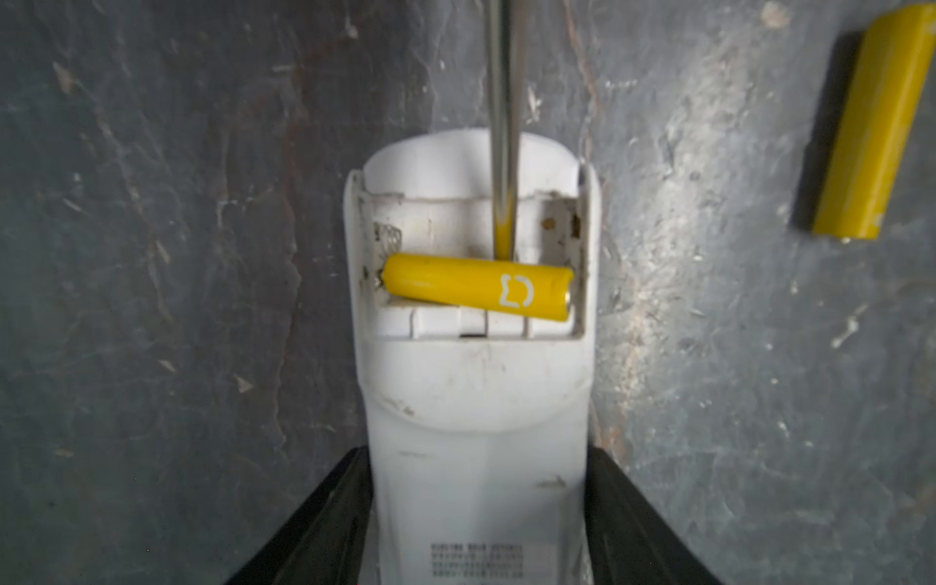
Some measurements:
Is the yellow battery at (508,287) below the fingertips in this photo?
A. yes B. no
B. no
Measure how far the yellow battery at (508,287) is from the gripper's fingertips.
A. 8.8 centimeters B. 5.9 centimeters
B. 5.9 centimeters
